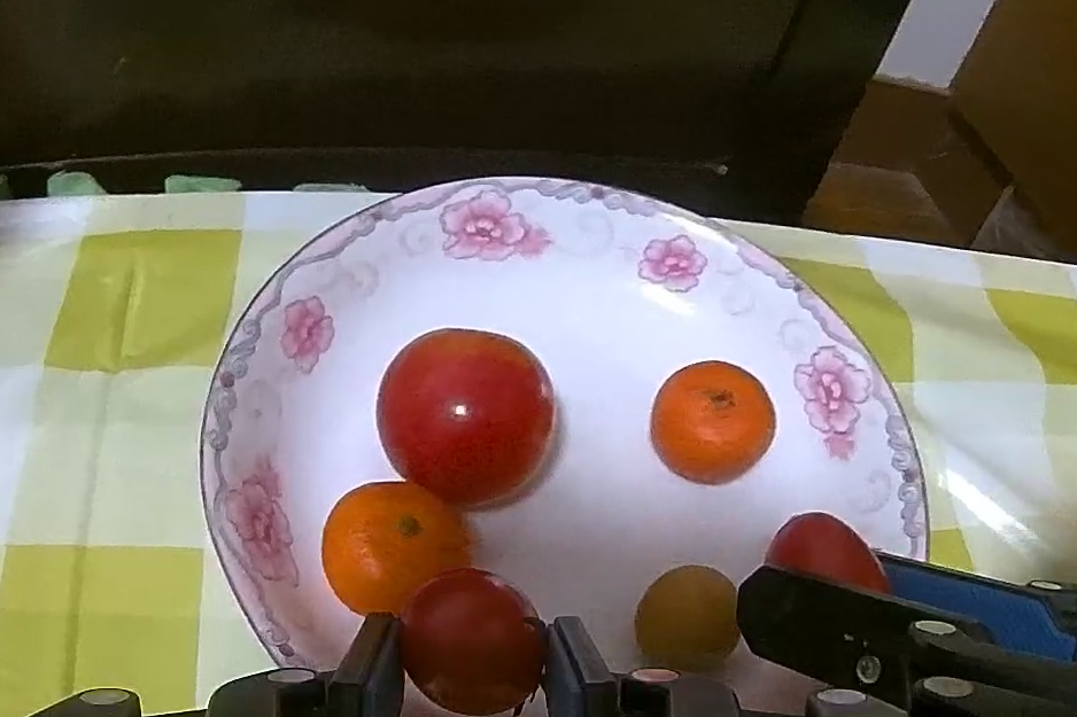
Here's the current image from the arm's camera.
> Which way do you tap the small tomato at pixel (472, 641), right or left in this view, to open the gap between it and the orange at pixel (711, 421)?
left
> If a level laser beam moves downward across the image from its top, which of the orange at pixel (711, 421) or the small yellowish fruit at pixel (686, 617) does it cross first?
the orange
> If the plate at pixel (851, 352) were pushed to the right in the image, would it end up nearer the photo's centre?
no
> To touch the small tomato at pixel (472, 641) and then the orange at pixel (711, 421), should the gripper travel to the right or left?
right
